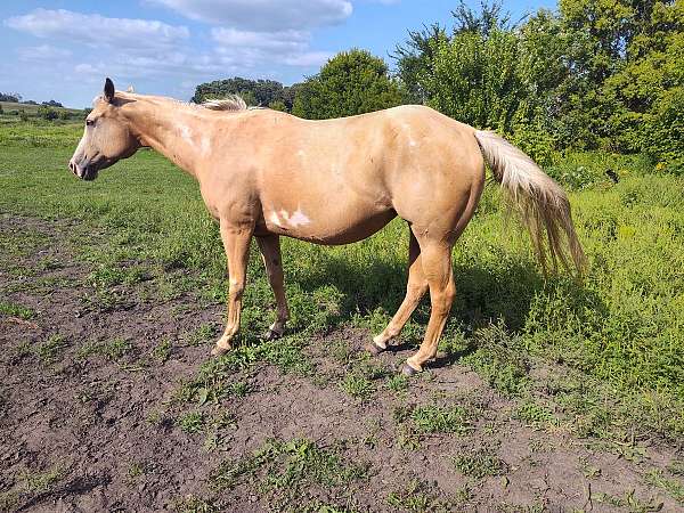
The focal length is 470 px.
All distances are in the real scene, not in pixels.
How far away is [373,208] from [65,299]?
376cm

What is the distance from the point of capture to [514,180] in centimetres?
361

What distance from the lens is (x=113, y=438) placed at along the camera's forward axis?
307 cm

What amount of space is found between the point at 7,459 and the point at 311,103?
2962 centimetres

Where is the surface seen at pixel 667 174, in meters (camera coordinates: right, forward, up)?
(8.70, 12.65, 2.18)

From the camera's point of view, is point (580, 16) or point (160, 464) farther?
point (580, 16)

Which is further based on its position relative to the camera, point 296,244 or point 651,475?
point 296,244

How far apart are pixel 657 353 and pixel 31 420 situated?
4.52m

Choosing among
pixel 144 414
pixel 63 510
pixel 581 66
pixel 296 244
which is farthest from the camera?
pixel 581 66

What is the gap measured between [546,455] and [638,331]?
1.51m

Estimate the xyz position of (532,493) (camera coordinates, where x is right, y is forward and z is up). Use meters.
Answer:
(1.06, 2.62, -1.31)

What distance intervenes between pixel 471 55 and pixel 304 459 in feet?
44.3

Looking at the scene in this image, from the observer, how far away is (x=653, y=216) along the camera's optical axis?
712 cm

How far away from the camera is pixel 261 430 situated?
3170 millimetres

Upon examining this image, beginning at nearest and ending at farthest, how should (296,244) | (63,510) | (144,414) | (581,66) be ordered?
1. (63,510)
2. (144,414)
3. (296,244)
4. (581,66)

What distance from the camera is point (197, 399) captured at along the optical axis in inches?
137

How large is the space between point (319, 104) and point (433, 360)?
93.0ft

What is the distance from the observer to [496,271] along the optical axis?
16.4ft

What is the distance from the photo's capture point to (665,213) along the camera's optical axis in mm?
7227

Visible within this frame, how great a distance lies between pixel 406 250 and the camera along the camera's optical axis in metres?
6.20

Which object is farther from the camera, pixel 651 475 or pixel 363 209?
pixel 363 209

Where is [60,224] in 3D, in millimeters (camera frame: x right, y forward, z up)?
(-5193, 8742, 600)

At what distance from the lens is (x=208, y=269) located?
6.16 meters
